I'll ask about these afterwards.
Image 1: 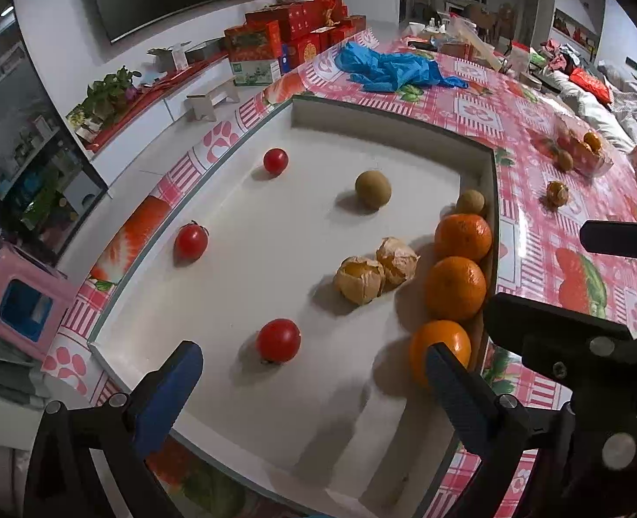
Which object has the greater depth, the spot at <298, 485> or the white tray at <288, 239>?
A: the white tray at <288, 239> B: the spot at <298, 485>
A
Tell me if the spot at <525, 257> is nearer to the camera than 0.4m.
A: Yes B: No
A
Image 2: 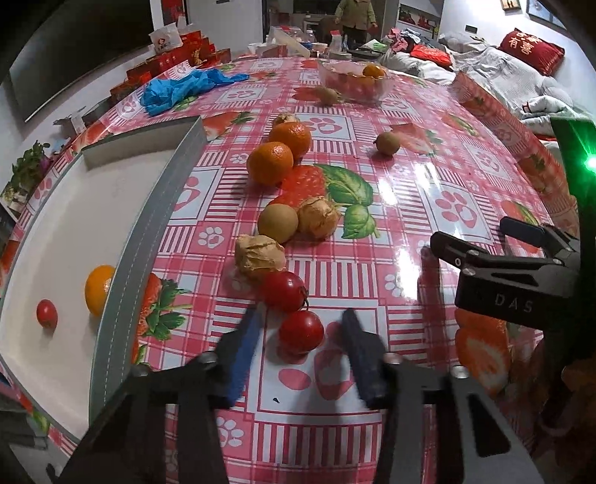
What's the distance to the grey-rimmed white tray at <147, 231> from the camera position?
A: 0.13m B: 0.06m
A
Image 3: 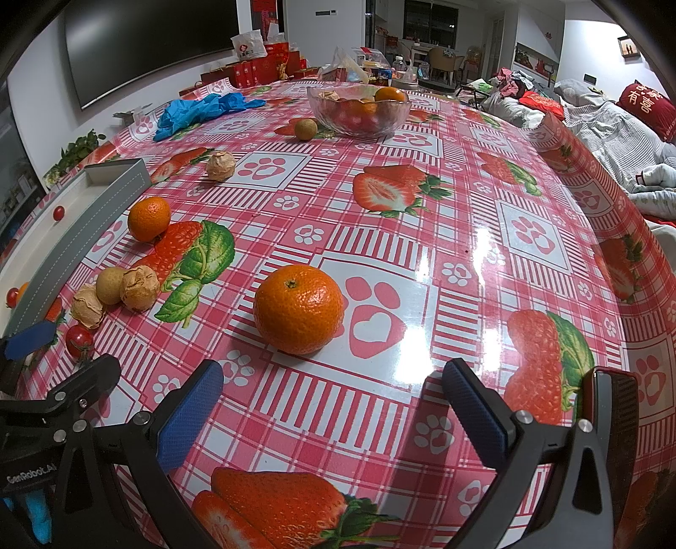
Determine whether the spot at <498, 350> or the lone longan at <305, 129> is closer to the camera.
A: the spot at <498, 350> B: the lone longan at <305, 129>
A
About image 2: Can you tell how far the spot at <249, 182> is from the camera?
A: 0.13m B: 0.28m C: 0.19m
C
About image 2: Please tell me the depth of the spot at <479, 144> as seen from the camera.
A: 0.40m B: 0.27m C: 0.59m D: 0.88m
B
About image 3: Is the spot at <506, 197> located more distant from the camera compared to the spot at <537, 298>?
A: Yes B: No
A
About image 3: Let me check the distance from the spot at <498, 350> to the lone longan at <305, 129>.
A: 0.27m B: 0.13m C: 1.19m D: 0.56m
A
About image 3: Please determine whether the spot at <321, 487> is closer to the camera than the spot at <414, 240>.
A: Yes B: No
A
